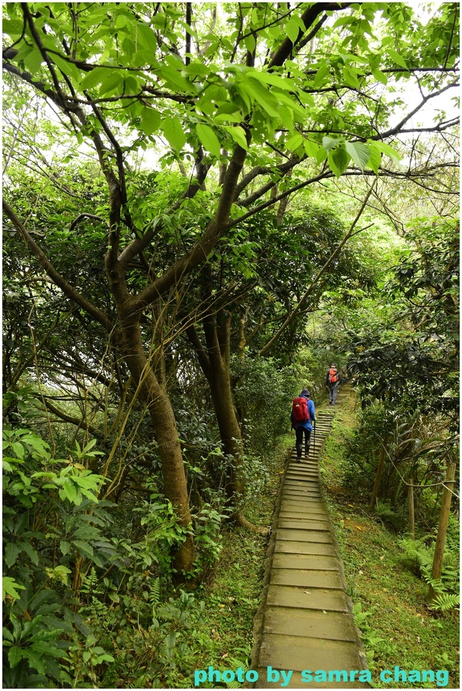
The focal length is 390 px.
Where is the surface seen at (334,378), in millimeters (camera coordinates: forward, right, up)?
(13414, 3549, -1141)

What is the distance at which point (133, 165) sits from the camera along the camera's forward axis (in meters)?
6.32

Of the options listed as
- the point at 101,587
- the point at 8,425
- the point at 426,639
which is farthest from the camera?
the point at 426,639

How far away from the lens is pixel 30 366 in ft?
14.4

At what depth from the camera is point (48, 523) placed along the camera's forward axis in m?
2.29

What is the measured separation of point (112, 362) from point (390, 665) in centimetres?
367

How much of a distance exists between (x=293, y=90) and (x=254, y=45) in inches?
57.9

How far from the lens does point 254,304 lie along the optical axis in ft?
20.3

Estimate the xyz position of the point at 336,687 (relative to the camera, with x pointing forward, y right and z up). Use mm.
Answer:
(2975, 802, -2593)

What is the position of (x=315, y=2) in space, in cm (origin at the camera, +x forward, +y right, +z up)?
(226, 48, 197)

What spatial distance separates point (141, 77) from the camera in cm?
153

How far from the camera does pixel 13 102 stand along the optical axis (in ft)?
15.4

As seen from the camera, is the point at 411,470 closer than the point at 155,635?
No

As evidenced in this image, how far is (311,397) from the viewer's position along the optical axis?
15.6 metres

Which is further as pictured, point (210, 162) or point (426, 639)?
point (426, 639)

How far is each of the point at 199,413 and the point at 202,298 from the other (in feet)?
7.23

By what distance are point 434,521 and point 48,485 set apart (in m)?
7.30

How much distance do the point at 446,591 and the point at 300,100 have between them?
562 centimetres

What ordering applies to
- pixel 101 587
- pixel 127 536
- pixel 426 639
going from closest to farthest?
pixel 101 587, pixel 127 536, pixel 426 639

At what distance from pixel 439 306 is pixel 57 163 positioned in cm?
577

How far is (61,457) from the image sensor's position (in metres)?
3.55

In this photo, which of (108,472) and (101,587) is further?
(108,472)

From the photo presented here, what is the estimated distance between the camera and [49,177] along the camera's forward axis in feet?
15.8
